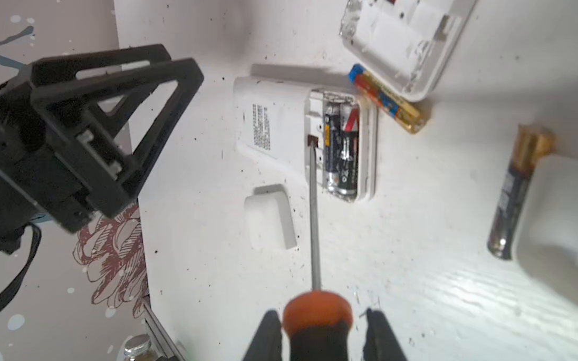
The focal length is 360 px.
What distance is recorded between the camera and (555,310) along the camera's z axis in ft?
0.378

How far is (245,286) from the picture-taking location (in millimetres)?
335

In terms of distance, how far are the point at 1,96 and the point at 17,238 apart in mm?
74

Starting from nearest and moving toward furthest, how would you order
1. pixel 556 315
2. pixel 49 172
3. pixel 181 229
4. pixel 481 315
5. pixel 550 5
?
pixel 550 5 → pixel 556 315 → pixel 481 315 → pixel 49 172 → pixel 181 229

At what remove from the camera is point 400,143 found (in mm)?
155

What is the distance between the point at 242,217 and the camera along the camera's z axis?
0.316m

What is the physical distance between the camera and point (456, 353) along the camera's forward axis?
154mm

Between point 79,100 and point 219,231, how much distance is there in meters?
0.207

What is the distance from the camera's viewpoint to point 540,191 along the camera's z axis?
10.9 cm

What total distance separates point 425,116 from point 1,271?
777 millimetres

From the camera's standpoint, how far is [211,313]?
0.428m

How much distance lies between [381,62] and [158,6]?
373mm

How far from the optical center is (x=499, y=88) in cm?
11.2

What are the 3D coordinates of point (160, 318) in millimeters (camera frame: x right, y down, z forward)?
(-216, 215, 677)

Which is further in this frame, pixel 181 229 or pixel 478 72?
pixel 181 229

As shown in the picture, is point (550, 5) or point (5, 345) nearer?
point (550, 5)

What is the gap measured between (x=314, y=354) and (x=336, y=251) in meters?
0.126

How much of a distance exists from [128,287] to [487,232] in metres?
0.785

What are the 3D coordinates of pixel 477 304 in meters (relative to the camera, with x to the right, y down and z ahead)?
(0.074, 0.045, 0.140)

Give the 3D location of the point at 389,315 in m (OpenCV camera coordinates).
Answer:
(0.051, 0.062, 0.184)

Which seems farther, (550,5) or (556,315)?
(556,315)

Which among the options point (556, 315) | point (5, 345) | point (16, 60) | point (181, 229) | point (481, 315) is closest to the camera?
point (556, 315)

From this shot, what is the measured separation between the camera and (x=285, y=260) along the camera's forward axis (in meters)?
0.265
